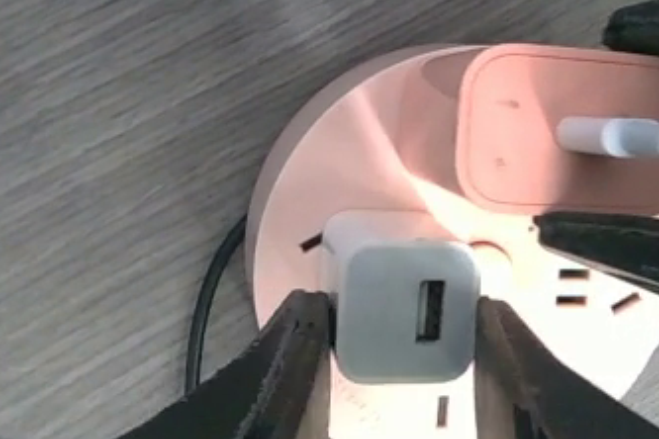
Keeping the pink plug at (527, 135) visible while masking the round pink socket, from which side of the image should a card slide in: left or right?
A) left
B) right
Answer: A)
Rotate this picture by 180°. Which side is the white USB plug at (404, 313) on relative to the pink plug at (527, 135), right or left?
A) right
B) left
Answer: A)
